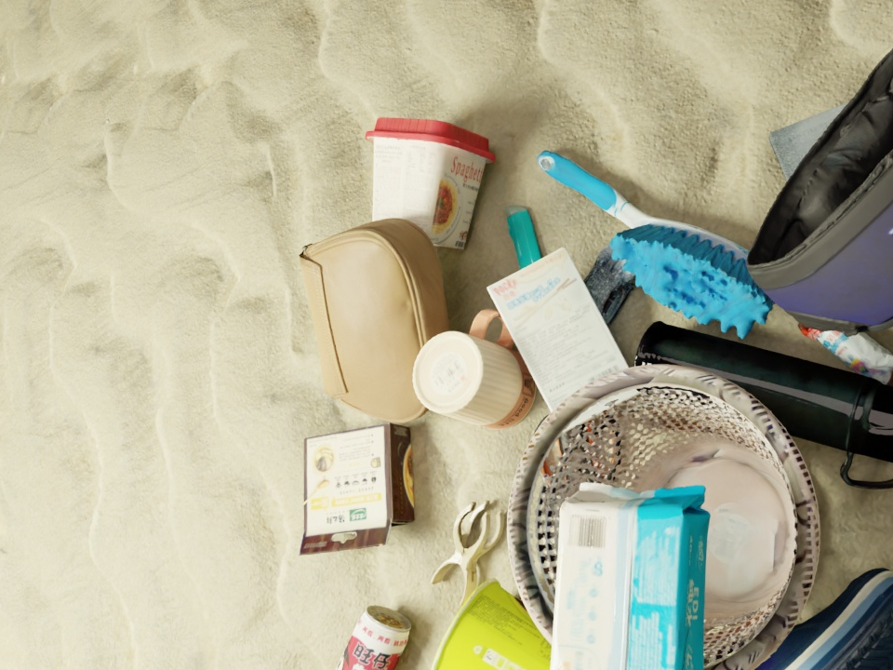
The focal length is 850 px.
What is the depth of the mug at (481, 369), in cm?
83.5
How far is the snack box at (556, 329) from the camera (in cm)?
80.8
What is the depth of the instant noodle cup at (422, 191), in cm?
91.5
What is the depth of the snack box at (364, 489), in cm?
89.8
